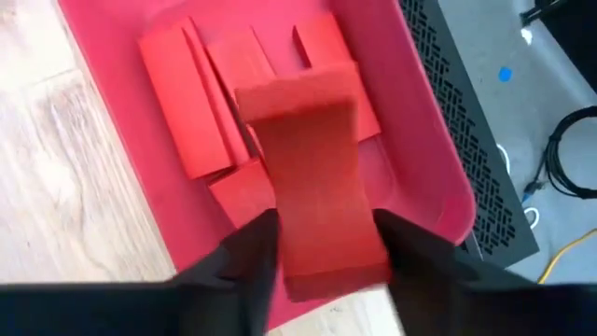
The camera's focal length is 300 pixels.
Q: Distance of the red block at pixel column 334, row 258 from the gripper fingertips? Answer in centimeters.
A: My estimate: 2.5 cm.
